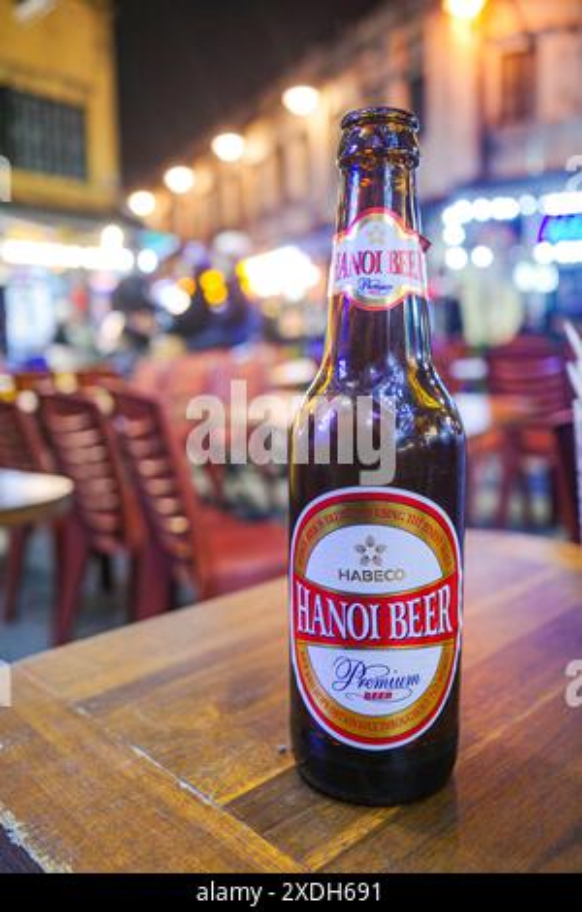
physical length of the bottle neck ... 7.7 cm.
the glass beer bottle located at (388,521) length estimate ... 22.4 cm.
Euclidean the glass beer bottle located at (388,521)–the bottle neck located at (375,326) ... 7.2 cm.
width (the bottle neck) ... 3.2 cm.
the glass beer bottle located at (388,521) range from camera ... 34.9 cm.
